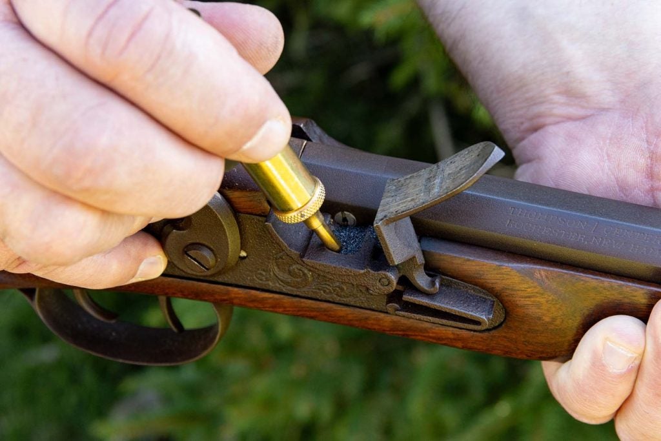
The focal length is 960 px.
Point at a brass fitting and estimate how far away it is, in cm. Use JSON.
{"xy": [294, 193], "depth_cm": 26.6}
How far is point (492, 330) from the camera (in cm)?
31.1
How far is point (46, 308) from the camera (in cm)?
38.5
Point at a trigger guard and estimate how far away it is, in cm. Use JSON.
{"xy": [124, 332], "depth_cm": 39.7}
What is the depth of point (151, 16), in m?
0.229
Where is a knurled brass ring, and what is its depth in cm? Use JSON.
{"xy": [305, 208], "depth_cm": 27.0}
